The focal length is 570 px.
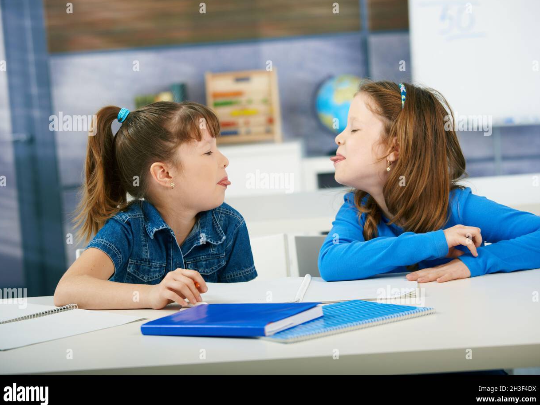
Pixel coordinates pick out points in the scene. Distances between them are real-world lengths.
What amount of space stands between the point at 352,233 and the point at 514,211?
1.12 feet

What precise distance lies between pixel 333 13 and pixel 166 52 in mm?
1274

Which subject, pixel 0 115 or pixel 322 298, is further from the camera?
pixel 0 115

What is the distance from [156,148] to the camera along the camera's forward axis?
1.34 m

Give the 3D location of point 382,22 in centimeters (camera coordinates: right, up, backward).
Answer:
(83, 132, -424)

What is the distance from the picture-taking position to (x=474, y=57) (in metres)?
3.56

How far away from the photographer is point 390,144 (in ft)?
4.32

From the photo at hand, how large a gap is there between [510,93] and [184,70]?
2.27m

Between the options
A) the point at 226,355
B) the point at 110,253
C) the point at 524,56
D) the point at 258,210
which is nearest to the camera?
the point at 226,355

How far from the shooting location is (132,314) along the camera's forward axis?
0.88 meters

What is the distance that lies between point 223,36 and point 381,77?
1.21 metres

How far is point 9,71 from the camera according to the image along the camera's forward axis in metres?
3.89

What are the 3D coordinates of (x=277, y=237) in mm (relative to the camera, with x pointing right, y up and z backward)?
(19, -90, -1472)

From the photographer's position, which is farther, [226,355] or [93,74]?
[93,74]

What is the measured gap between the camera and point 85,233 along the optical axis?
142 centimetres

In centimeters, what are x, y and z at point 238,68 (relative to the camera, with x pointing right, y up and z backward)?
(-24, 100, -430)

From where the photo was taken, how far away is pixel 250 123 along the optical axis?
13.3 ft

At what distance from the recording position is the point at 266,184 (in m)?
3.92

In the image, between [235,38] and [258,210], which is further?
[235,38]

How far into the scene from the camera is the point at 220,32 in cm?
428

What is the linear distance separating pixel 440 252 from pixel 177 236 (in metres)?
0.62

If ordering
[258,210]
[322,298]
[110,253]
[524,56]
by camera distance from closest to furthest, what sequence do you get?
[322,298]
[110,253]
[258,210]
[524,56]

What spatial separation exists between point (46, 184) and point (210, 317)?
144 inches
